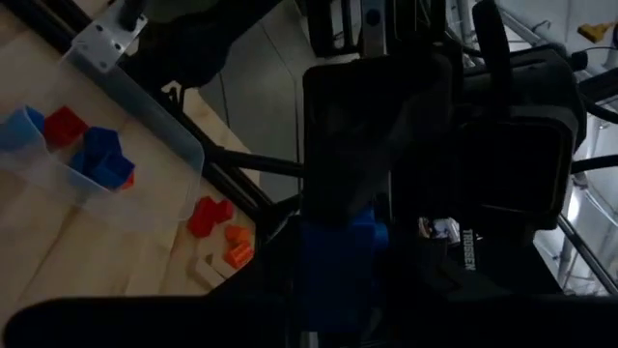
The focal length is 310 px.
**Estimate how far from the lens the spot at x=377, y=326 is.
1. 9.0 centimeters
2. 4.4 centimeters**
1

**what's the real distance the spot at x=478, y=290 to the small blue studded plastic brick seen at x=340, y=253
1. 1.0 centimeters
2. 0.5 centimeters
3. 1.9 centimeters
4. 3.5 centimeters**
4

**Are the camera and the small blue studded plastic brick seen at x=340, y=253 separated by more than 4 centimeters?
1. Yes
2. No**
1

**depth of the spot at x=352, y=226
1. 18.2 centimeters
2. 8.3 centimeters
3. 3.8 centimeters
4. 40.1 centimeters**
2

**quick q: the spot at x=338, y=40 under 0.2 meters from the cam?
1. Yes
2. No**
1

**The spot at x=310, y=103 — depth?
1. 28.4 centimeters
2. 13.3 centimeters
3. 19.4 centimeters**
2

